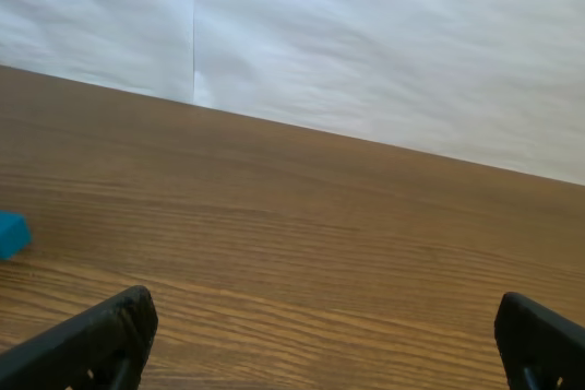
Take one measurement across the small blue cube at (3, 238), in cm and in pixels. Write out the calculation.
Real size: about 4.0 cm
Opposite edges: (3, 211), (3, 259)
Size in pixels = 259 - 211 = 48 px
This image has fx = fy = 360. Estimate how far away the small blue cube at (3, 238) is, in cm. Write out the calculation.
Distance from the camera = focal length * real size / size in pixels = 360 * 4.0 / 48 = 30.0 cm
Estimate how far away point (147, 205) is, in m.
0.376
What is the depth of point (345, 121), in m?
0.617
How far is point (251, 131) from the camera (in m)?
0.571
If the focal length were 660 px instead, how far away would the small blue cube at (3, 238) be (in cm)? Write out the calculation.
Distance from the camera = focal length * real size / size in pixels = 660 * 4.0 / 48 = 55.0 cm
